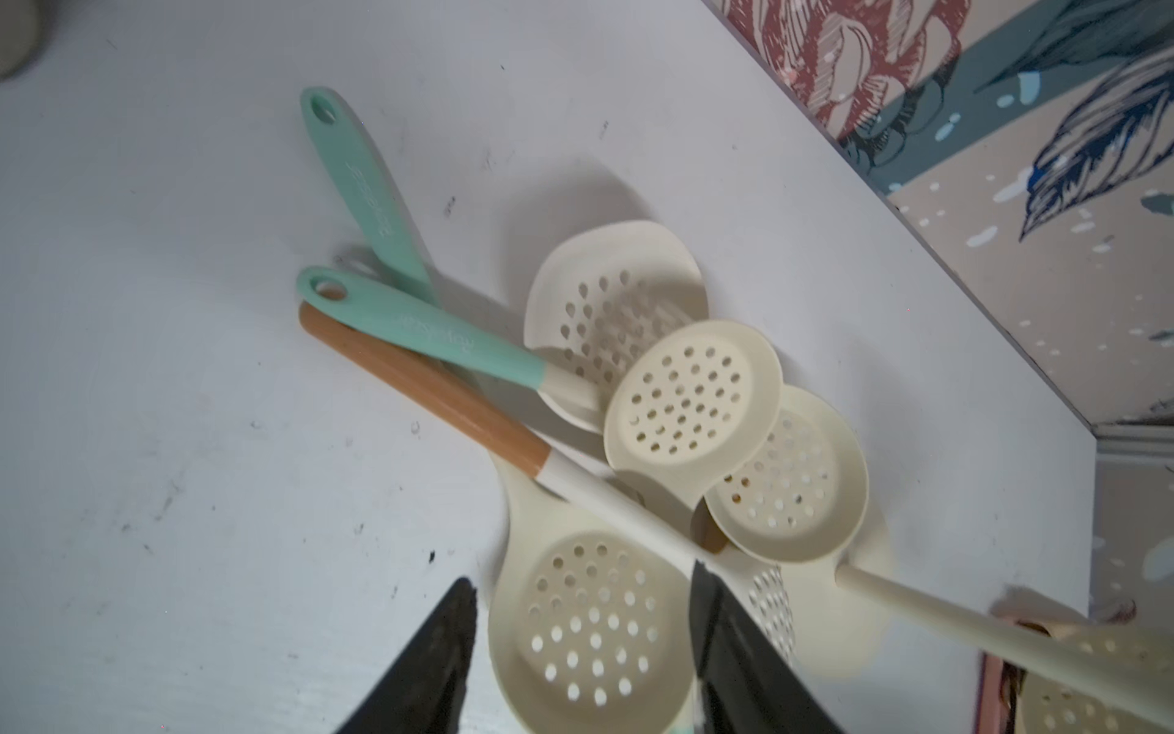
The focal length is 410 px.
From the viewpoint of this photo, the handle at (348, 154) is 19.6 cm away.
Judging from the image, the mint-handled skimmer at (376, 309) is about 14.7 cm long.
